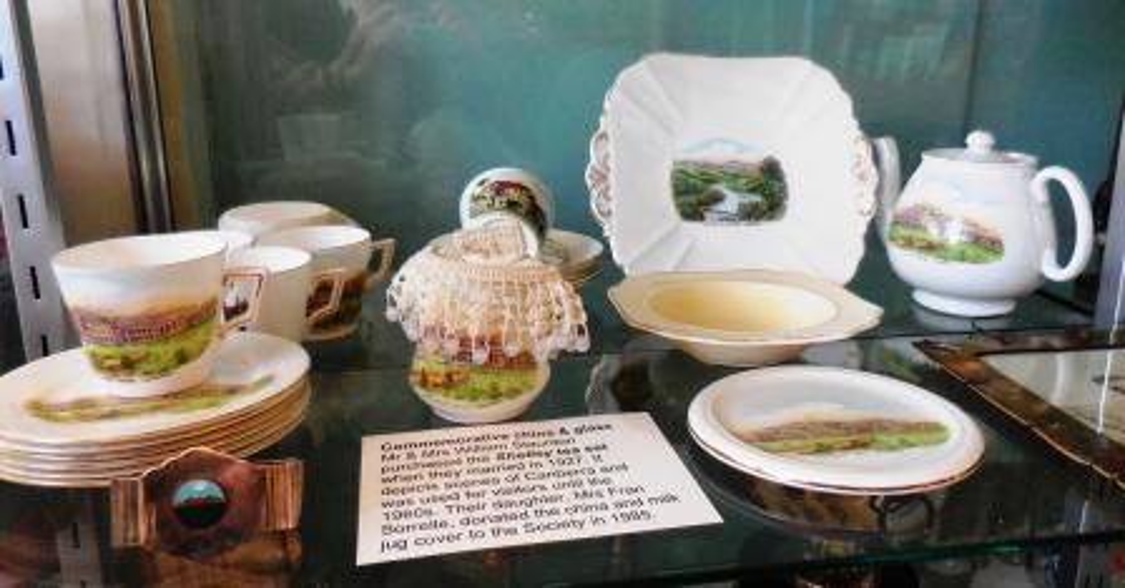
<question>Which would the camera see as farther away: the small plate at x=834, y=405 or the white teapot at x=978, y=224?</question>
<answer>The white teapot.</answer>
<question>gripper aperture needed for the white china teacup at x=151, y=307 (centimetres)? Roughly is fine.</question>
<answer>10 cm.</answer>
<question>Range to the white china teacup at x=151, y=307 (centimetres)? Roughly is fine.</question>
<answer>63 cm.</answer>
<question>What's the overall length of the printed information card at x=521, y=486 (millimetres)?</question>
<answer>166 mm.</answer>
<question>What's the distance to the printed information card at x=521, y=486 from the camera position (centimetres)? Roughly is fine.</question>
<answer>63 cm.</answer>
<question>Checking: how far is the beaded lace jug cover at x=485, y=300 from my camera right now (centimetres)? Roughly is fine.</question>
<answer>67 cm.</answer>
